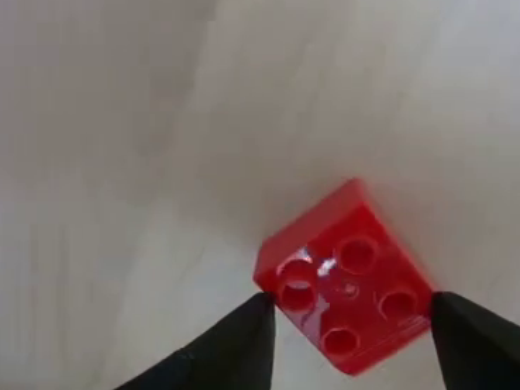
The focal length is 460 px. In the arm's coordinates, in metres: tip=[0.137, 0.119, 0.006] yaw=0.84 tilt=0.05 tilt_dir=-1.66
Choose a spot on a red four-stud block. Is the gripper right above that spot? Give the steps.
Red four-stud block: pixel (345, 296)
Going straight down, the gripper lands at: (353, 310)
Offset right in the image ≈ -0.002 m
Offset up in the image ≈ 0.009 m
Image right, in the arm's axes = (cos(yaw), sin(yaw)) = (cos(0.84), sin(0.84)) = (0.667, 0.745)
Image up, in the arm's axes = (-sin(yaw), cos(yaw)) = (-0.745, 0.667)
Move = offset right · image right + offset up · image up = -0.002 · (0.667, 0.745) + 0.009 · (-0.745, 0.667) = (-0.008, 0.005) m
New position = tip + move = (0.137, 0.119) + (-0.008, 0.005) = (0.129, 0.124) m
Distance to move = √((-0.008)² + 0.005²) = 0.009 m
Lined up (within 0.02 m)? 0.009 < 0.02, so yes
